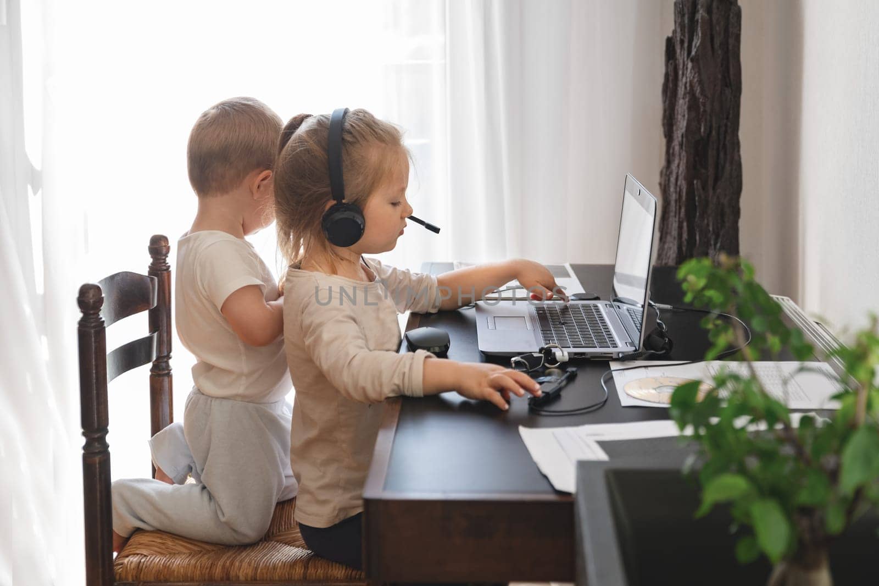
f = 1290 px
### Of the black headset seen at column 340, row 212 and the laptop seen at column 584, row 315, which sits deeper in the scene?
the laptop

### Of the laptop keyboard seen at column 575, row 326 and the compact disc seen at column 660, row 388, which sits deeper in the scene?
the laptop keyboard

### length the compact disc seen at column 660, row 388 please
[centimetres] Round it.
about 11 cm

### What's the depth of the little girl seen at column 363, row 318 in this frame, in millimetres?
about 1700 mm

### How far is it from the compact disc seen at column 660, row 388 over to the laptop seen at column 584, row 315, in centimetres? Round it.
about 35 cm

